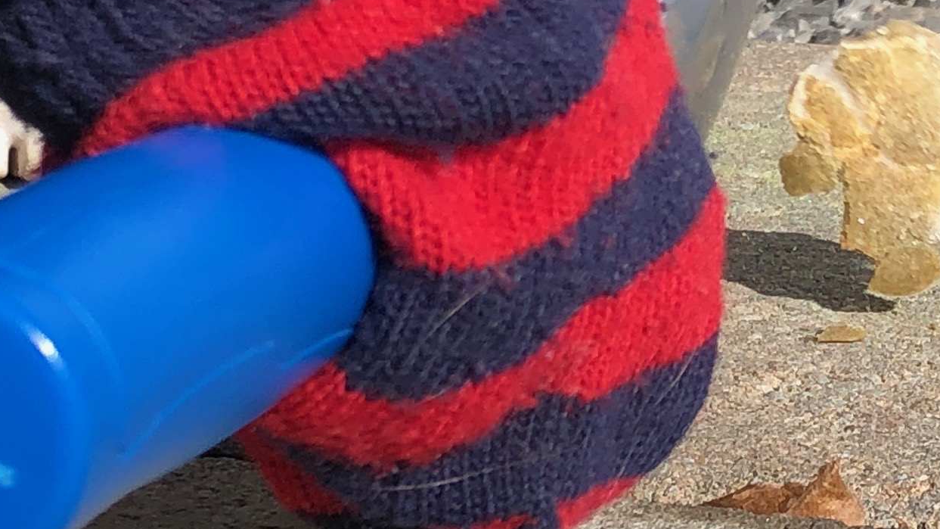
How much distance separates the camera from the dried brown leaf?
44.9 cm.
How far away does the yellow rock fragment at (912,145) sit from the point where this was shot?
52.0 cm.
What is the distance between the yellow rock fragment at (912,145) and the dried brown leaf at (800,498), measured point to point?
9.2 cm.
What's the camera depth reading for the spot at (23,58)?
36.7 cm.
